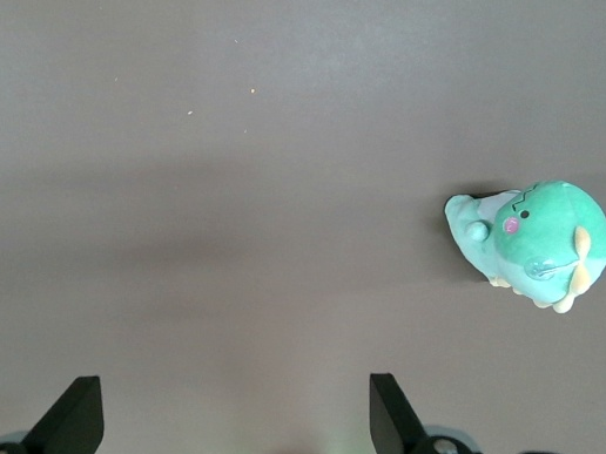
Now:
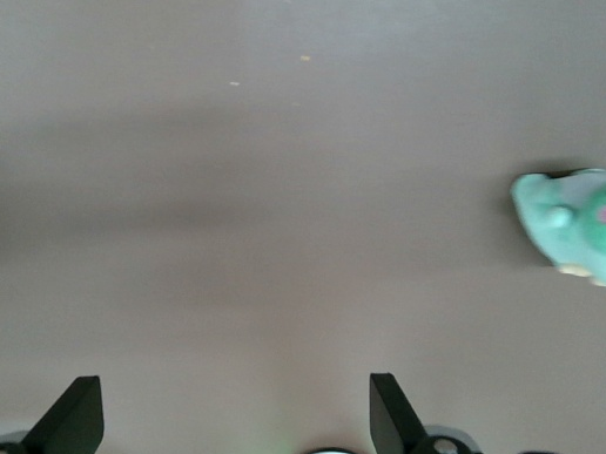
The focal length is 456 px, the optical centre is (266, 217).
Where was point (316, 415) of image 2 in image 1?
[273, 430]
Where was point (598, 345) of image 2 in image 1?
[535, 357]
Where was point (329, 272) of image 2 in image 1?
[280, 288]
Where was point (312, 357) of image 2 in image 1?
[268, 371]
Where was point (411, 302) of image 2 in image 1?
[358, 316]
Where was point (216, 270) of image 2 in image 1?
[175, 285]
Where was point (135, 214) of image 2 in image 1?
[99, 232]
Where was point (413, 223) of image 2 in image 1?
[356, 241]
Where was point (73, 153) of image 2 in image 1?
[43, 175]
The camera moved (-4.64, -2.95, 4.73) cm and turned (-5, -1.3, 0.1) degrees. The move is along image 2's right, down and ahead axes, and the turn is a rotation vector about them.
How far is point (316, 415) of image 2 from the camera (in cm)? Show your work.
In image 1: (273, 430)
Lens distortion: small
With the camera's turn undone = (273, 430) rotated by (5, 1.3, -0.1) degrees = (283, 383)
Parallax in x = 283 − 316 = -33 px
Pixels from centre = 283 − 266 = 17 px
Depth = (focal length × move right − pixels from centre × move ahead) ÷ parallax = (456 × (-4.64) − 17 × 4.73) ÷ (-33) = (-2115.84 − 80.41) ÷ (-33) = -2196.25 ÷ (-33) = 66.6 cm
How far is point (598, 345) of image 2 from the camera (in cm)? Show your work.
In image 1: (535, 357)
Lens distortion: small
With the camera's turn undone = (535, 357) rotated by (5, 1.3, -0.1) degrees = (543, 316)
Parallax in x = 543 − 598 = -55 px
Pixels from centre = 543 − 266 = 277 px
Depth = (focal length × move right − pixels from centre × move ahead) ÷ parallax = (456 × (-4.64) − 277 × 4.73) ÷ (-55) = (-2115.84 − 1310.21) ÷ (-55) = -3426.05 ÷ (-55) = 62.3 cm
